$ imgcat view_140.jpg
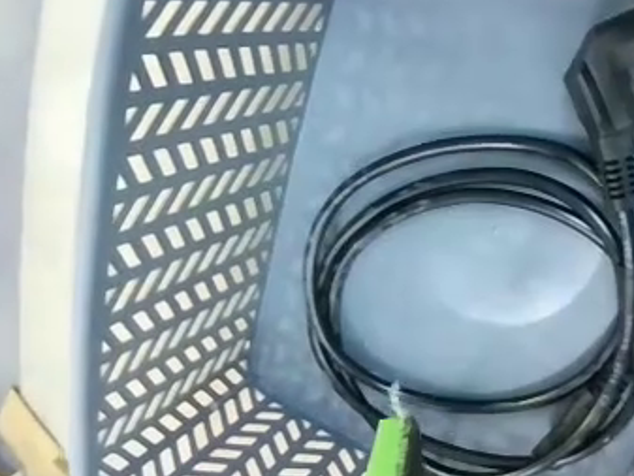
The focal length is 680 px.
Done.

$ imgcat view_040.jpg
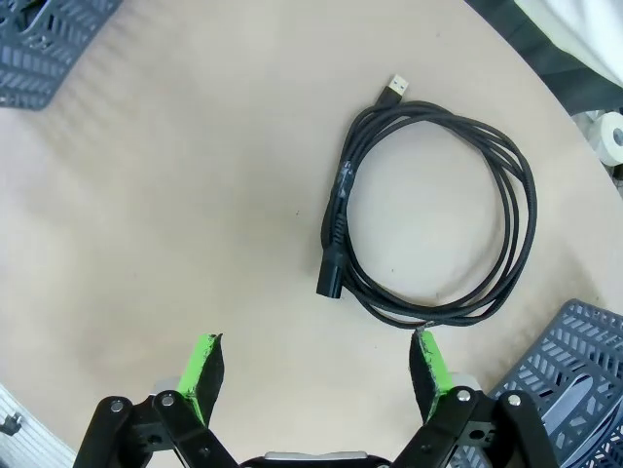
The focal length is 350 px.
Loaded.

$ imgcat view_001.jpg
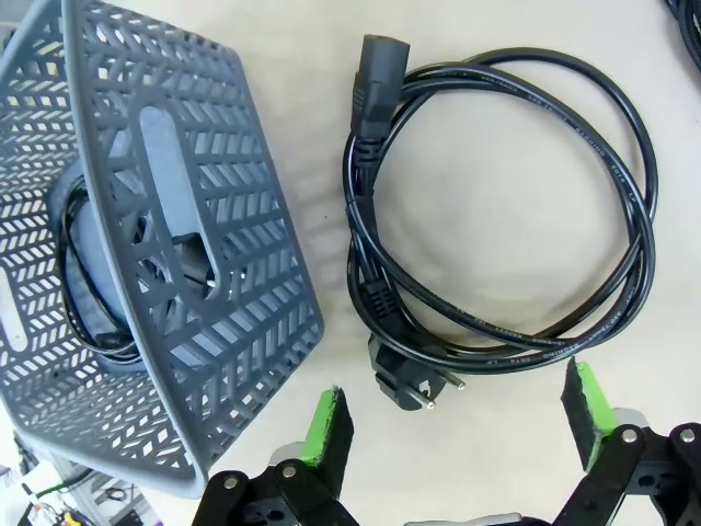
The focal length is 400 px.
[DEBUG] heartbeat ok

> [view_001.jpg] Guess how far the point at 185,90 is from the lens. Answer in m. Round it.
0.16 m.
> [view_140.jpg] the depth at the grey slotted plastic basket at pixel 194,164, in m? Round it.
0.25 m.
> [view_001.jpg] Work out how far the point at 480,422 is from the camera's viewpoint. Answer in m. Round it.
0.21 m.
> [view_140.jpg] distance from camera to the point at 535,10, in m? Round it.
0.24 m.
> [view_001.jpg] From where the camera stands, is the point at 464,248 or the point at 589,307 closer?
The point at 589,307.
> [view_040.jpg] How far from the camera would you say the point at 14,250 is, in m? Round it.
0.24 m.
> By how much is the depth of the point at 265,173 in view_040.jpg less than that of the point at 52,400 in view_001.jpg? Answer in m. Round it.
0.04 m.
